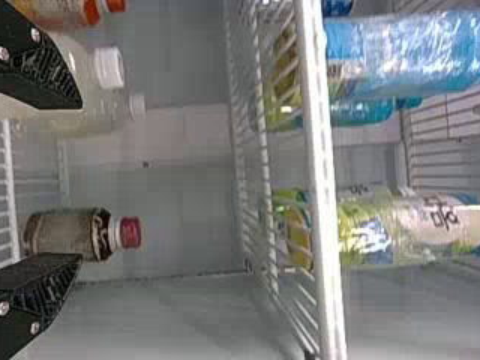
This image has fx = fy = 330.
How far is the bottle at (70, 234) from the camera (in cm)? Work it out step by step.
True size ≈ 12.9 cm
Opposite edges: (24, 234), (141, 234)
Size in pixels = 141 - 24 = 117 px
Distance = focal length × true size / size in pixels = 330 × 12.9 / 117 = 36.4 cm
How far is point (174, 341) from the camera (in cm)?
31.4
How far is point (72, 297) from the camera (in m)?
0.46
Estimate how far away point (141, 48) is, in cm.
53.2
